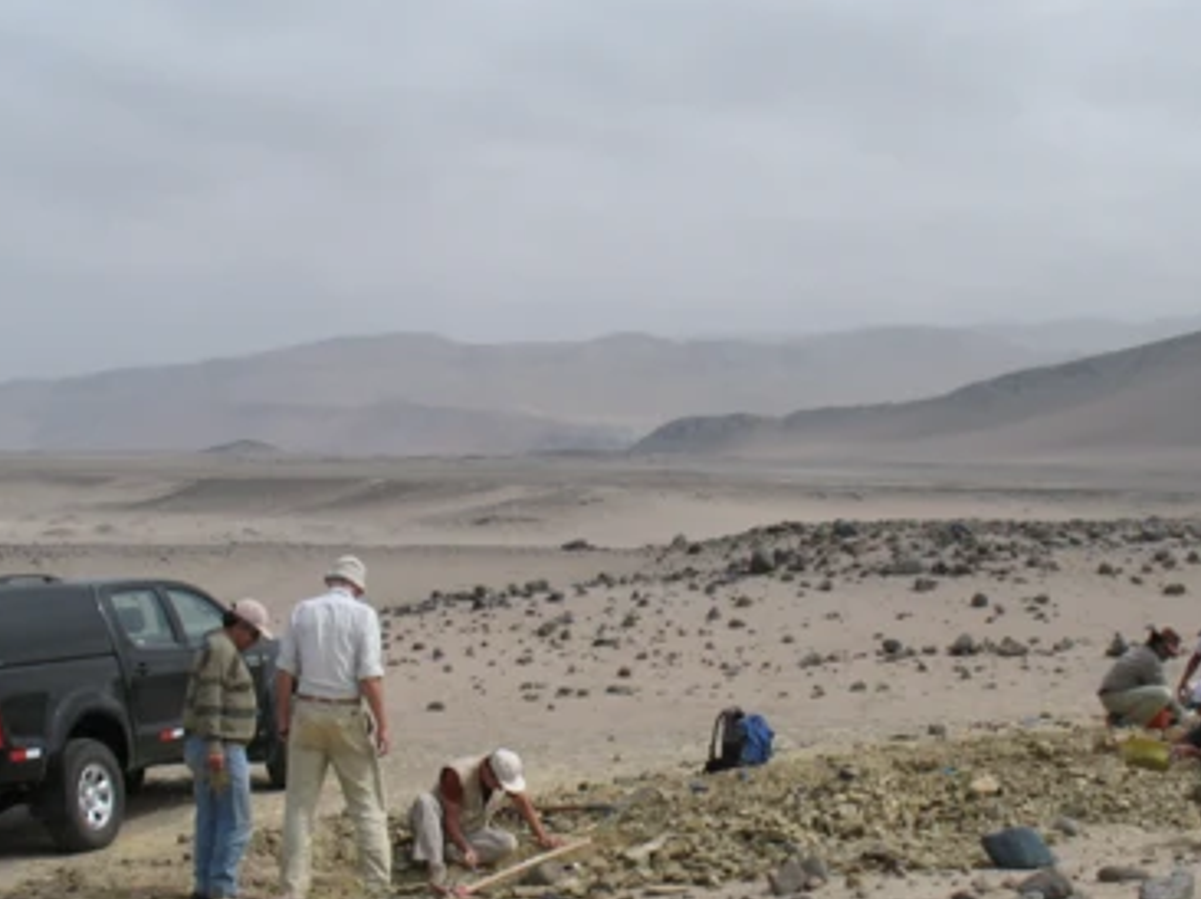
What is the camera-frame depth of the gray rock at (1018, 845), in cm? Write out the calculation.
Opposite edges: (981, 847), (1051, 847)
Physical span parallel to the image plane ≈ 33.4 cm
Span in the image = 1051 - 981 = 70 px
Focal length ≈ 1940 px
Depth = focal length × physical span / span in the image = 1940 × 33.4 / 70 = 925.7 cm
